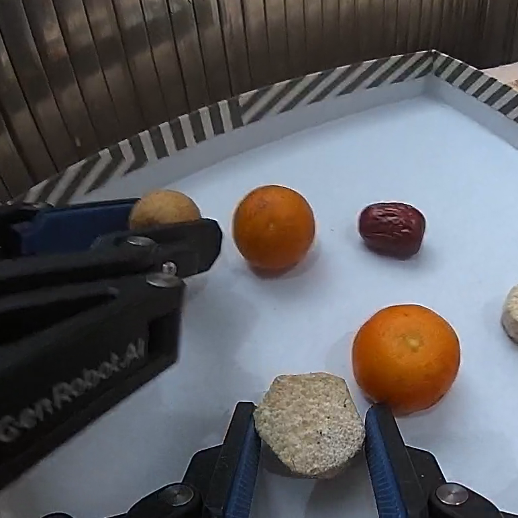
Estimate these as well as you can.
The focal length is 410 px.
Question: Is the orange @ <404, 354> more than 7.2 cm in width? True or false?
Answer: false

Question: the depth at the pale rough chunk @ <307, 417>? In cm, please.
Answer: I'd estimate 10.9 cm.

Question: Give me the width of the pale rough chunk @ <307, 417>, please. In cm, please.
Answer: Something like 3.0 cm.

